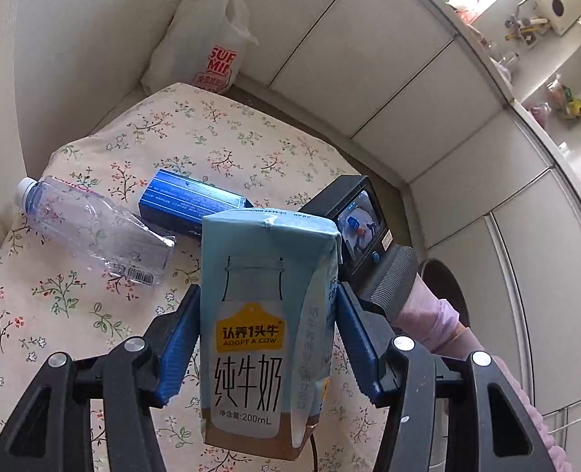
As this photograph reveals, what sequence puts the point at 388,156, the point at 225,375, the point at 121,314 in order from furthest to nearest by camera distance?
the point at 388,156
the point at 121,314
the point at 225,375

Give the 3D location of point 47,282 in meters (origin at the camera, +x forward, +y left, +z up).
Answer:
(0.187, 0.229, -0.049)

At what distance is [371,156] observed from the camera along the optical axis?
1185 mm

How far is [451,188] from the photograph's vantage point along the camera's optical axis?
103.7cm

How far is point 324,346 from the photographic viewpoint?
97 mm

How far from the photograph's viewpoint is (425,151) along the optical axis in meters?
1.118

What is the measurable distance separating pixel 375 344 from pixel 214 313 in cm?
5.7

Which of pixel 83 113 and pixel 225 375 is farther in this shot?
pixel 83 113

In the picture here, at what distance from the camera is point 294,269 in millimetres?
97

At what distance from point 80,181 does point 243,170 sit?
23.5 centimetres

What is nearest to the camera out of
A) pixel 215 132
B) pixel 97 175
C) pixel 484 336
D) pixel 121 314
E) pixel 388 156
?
pixel 121 314

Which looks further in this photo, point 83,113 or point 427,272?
point 427,272

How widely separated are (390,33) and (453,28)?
9.83 inches

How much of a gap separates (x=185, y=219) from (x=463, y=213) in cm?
104.5

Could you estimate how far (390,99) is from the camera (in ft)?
3.084

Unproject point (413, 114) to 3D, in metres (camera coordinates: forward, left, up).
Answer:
(0.977, -0.506, 0.482)

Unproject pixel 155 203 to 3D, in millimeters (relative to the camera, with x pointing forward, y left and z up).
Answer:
(257, 136, 32)

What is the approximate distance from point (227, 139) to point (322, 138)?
76.3cm

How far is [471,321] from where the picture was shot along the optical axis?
756mm

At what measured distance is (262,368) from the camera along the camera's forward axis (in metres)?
0.094

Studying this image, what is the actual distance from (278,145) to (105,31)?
42.3 cm

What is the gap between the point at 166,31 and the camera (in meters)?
0.612
